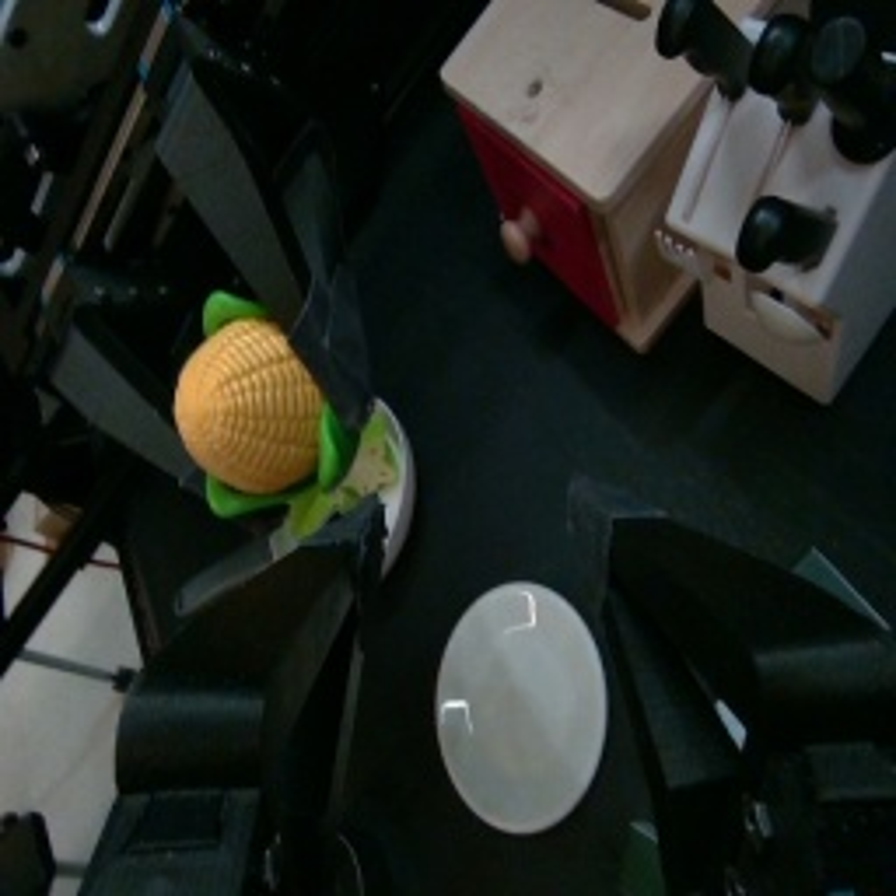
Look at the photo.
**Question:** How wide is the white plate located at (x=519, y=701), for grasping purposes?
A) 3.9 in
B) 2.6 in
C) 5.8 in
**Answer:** A)

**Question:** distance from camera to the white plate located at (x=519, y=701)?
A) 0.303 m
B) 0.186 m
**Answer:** A)

